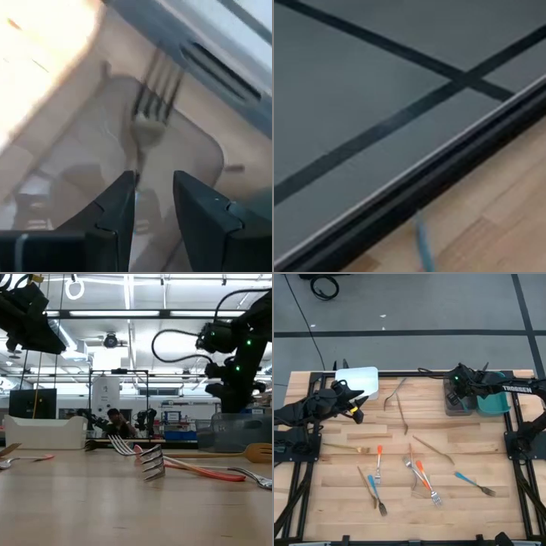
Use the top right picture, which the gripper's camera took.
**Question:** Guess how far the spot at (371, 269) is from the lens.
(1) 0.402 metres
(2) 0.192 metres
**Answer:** 1

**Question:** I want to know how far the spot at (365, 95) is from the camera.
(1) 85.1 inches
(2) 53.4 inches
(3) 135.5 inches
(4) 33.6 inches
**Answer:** 1

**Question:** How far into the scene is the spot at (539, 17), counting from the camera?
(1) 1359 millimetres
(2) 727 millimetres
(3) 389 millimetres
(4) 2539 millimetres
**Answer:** 4

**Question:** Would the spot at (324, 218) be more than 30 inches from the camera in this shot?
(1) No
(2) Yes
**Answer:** 2

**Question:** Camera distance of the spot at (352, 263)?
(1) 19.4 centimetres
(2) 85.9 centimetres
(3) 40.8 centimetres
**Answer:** 3

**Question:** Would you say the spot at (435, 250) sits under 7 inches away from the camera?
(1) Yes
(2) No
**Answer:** 2

